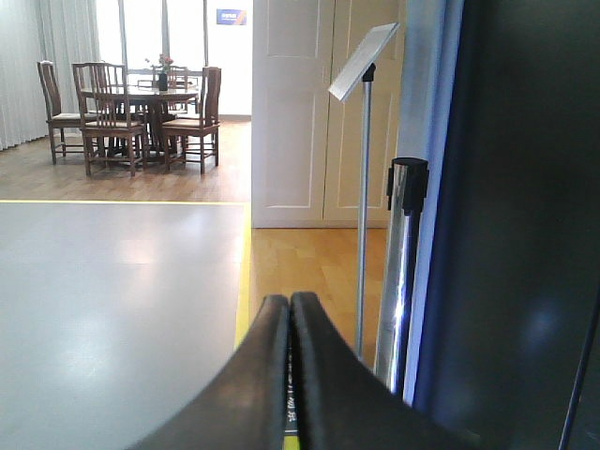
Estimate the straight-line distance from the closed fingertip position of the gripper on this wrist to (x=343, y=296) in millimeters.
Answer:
1946

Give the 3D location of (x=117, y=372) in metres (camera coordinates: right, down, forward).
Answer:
(-0.570, 0.560, 1.572)

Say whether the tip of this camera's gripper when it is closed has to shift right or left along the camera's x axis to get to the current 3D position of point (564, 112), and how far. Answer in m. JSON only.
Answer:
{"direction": "right", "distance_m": 0.400}

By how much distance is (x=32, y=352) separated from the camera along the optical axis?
1666mm

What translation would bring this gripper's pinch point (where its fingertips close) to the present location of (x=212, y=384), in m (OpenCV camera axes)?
(-0.012, -0.001, -0.045)

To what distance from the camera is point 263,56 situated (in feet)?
8.203

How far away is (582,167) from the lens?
0.638m

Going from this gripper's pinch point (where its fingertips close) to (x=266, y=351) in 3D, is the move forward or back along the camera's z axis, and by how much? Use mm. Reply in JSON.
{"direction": "back", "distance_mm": 34}

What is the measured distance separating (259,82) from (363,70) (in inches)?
62.84

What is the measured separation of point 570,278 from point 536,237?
94 mm

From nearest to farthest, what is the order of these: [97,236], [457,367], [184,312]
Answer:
1. [457,367]
2. [184,312]
3. [97,236]

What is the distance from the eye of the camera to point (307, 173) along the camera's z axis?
2711 millimetres

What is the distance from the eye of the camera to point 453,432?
1.027 meters

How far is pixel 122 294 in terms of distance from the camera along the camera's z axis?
2.044 m

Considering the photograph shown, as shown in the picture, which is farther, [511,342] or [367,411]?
[511,342]

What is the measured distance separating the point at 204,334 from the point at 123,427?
48.0 cm

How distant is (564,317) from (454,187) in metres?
0.407

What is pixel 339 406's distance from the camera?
2.70 inches

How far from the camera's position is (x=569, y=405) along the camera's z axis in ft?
2.134

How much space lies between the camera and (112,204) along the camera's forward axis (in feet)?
10.443

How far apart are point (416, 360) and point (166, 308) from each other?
110.9 cm

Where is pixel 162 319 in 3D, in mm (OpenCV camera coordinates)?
(-500, 454, 1867)

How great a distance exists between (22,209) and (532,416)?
315.8cm

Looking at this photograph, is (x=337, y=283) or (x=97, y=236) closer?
(x=337, y=283)

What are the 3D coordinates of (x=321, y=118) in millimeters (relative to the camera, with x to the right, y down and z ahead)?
(188, -495, 2620)

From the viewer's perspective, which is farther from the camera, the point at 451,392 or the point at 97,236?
the point at 97,236

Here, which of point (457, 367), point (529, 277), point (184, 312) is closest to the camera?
point (529, 277)
